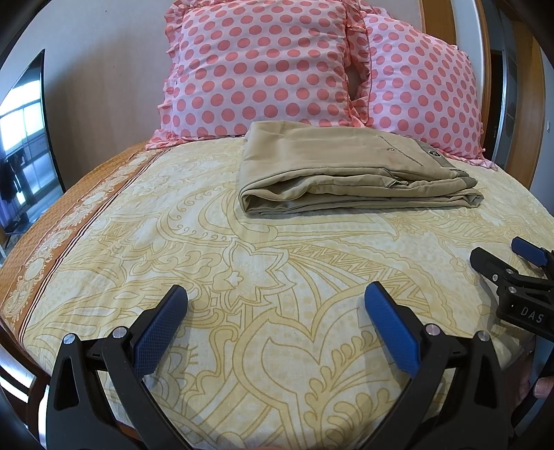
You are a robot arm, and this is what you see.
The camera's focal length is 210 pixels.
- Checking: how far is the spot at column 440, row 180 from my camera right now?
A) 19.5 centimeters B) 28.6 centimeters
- A
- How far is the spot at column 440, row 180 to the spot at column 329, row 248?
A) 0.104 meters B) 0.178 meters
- B
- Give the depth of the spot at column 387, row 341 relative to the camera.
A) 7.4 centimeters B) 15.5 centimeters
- A
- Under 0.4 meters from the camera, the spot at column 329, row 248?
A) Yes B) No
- A
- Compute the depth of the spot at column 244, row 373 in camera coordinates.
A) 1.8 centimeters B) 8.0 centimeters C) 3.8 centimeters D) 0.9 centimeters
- B
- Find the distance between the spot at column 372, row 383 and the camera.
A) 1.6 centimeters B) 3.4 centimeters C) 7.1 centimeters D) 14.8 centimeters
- C
